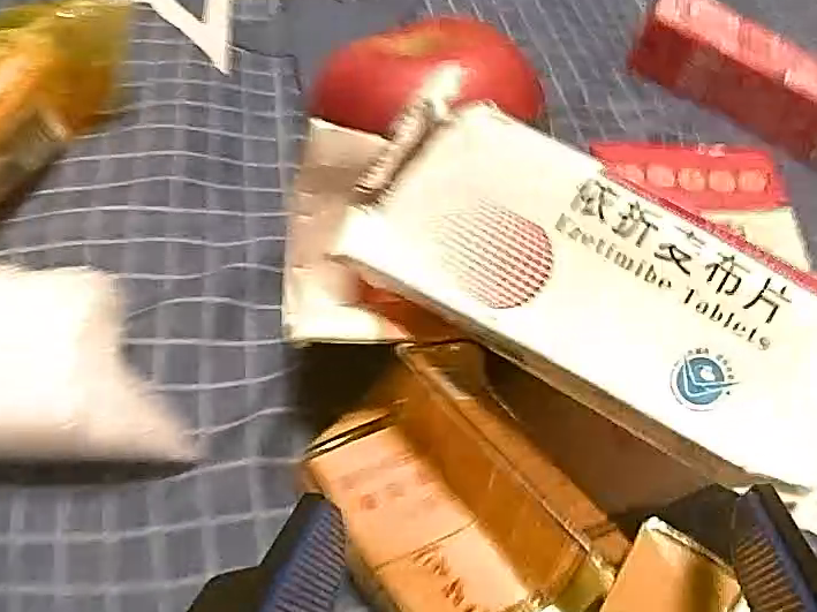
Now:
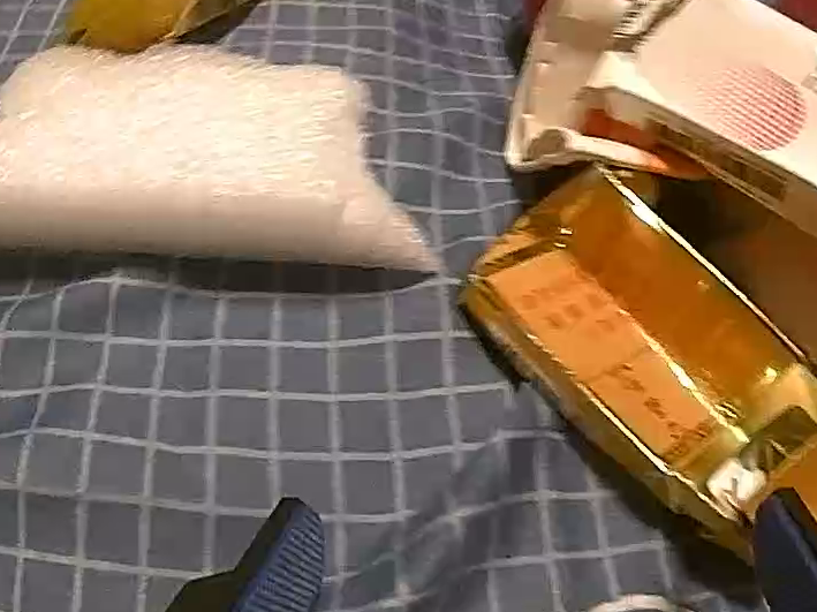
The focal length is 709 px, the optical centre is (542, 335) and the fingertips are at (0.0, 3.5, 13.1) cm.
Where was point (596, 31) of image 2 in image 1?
[350, 178]
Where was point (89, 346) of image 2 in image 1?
out of view
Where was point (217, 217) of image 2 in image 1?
out of view
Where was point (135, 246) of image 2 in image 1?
out of view
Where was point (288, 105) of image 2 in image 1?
[43, 312]
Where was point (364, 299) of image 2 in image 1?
[134, 490]
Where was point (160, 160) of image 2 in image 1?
out of view
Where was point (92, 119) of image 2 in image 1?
out of view
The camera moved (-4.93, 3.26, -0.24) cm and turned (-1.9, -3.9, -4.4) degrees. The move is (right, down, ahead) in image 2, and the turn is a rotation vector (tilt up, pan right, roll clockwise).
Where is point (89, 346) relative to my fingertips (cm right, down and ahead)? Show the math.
Same point in image 1: out of view, so can't triangulate
Depth ≈ 12.4 cm
Right of the camera ≈ -9.3 cm
Down from the camera ≈ 0.2 cm
From the fingertips = (right, down, depth) - fingertips = (-9.3, 0.2, 12.4) - (0.0, 3.5, 13.1) = (-9.3, -3.3, -0.7) cm
Between the fingers? no
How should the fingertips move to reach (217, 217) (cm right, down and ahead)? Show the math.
Same point in image 1: out of view, so can't triangulate
Depth ≈ 13.4 cm
Right of the camera ≈ -6.7 cm
Down from the camera ≈ -2.4 cm
From the fingertips = (right, down, depth) - fingertips = (-6.7, -2.4, 13.4) - (0.0, 3.5, 13.1) = (-6.7, -5.9, 0.3) cm
Between the fingers? no
